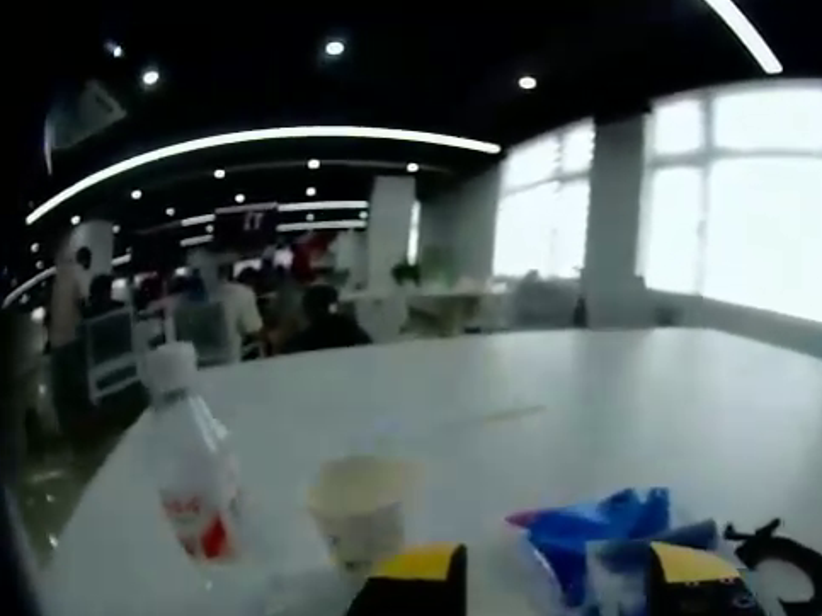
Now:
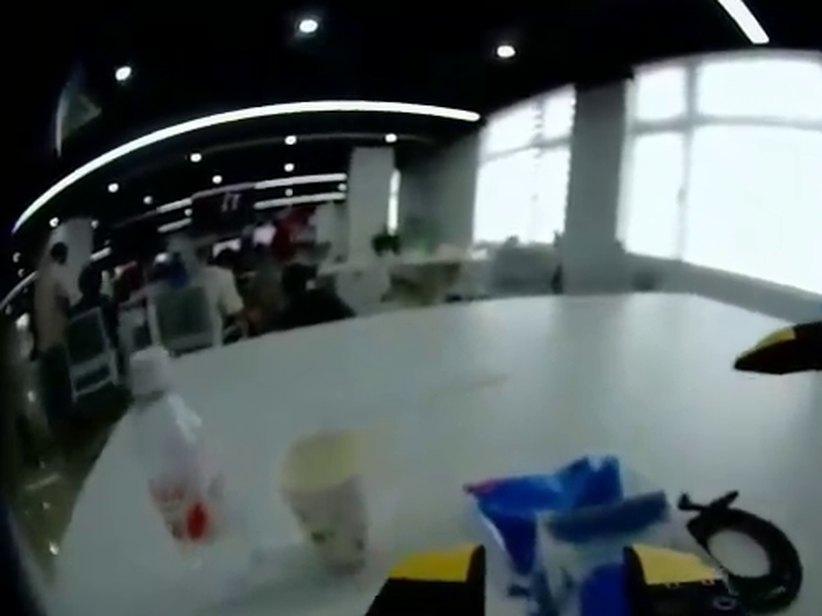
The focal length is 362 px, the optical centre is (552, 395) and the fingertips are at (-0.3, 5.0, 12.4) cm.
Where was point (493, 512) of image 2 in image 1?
[544, 545]
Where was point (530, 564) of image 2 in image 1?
[581, 597]
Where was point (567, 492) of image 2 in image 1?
[615, 524]
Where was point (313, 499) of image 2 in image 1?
[345, 525]
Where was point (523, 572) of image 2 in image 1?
[574, 605]
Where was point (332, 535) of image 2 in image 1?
[367, 563]
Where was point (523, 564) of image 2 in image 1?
[573, 596]
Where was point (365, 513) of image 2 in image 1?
[402, 542]
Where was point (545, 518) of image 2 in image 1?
[595, 549]
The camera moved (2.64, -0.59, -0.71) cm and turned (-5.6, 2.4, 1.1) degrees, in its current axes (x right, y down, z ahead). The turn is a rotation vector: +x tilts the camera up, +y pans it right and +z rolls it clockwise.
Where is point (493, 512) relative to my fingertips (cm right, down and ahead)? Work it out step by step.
In image 1: (544, 545)
Lens distortion: small
Without the rotation = (544, 545) rotated by (5.6, -2.4, -1.1) degrees = (532, 505)
Disparity in x = 532 − 493 = 39 px
Pixels from centre = 532 − 552 = -20 px
Depth = (focal length × move right − pixels from centre × move ahead) ÷ disparity = (362 × 2.64 − (-20) × (-0.71)) ÷ 39 = (955.68 − 14.2) ÷ 39 = 941.48 ÷ 39 = 24.1 cm
Right of the camera ≈ -4.1 cm
Down from the camera ≈ 8.2 cm
Offset = (right, down, depth) − fingertips = (-4.1, 8.2, 24.1) − (-0.3, 5.0, 12.4) = (-3.8, 3.2, 11.7) cm
Between the fingers? no
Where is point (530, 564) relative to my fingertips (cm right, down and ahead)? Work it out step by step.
In image 1: (581, 597)
Lens distortion: too large to triangulate
Depth ≈ 22.2 cm
Right of the camera ≈ -1.5 cm
Down from the camera ≈ 11.2 cm
Offset = (right, down, depth) − fingertips = (-1.5, 11.2, 22.2) − (-0.3, 5.0, 12.4) = (-1.2, 6.2, 9.8) cm
Between the fingers? no
